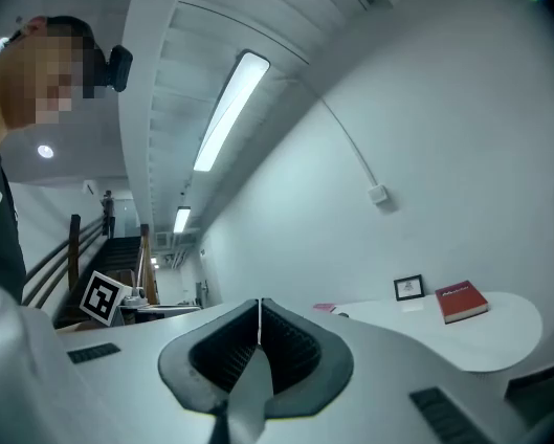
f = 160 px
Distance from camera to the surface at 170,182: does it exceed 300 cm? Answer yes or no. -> no
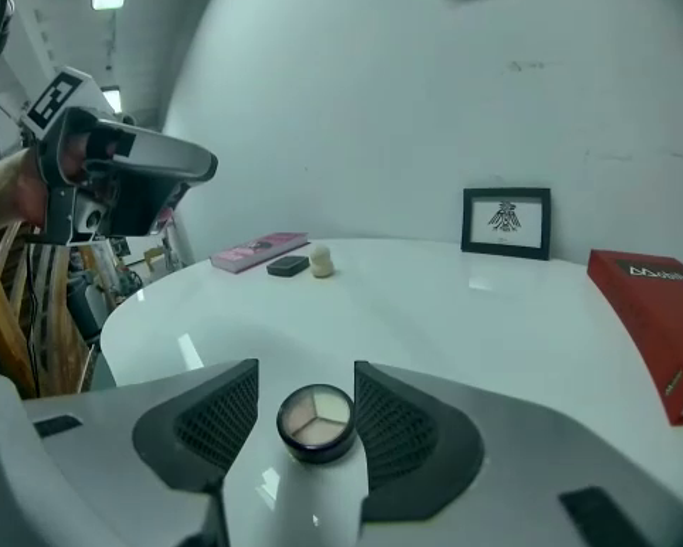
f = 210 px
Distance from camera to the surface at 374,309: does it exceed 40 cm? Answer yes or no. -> no
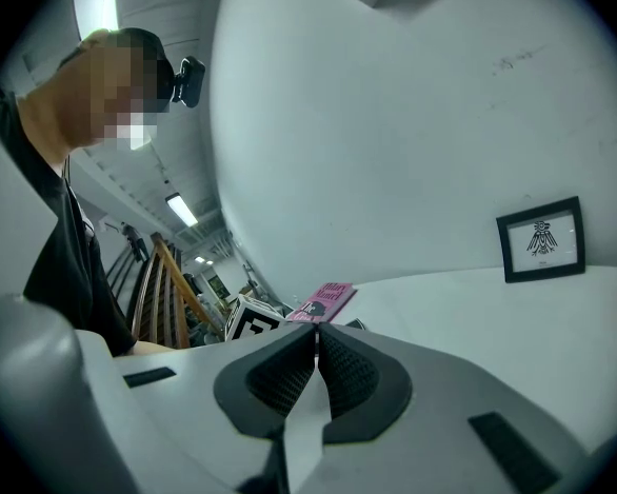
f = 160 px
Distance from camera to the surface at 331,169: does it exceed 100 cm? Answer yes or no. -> no
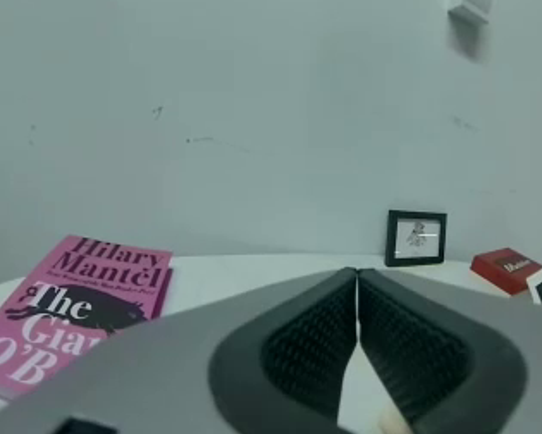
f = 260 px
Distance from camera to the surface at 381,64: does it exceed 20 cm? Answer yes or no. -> yes
